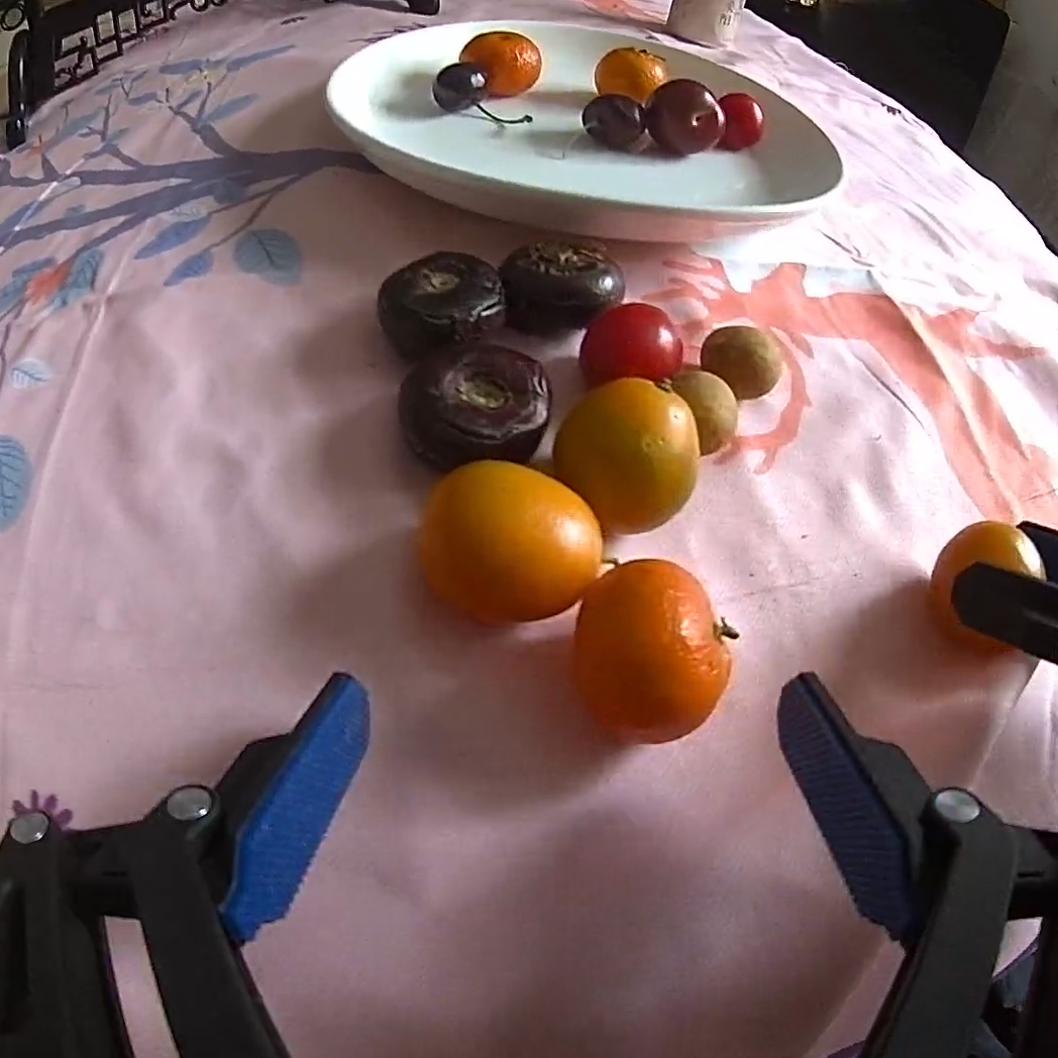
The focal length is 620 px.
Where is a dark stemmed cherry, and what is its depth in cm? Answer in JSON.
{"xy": [461, 83], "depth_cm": 25.3}
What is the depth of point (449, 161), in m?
0.239
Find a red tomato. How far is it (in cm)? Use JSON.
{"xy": [630, 338], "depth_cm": 16.9}
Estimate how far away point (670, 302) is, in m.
0.216
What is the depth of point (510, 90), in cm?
27.9
